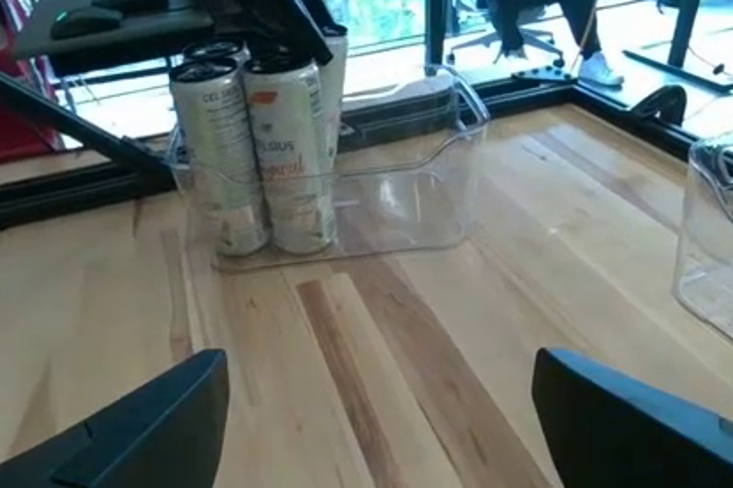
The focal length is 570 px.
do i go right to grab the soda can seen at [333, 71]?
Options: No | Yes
No

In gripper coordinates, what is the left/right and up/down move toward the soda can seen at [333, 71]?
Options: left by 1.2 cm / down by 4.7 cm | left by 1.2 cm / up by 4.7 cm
left by 1.2 cm / up by 4.7 cm

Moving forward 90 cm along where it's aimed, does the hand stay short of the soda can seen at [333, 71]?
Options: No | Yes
No

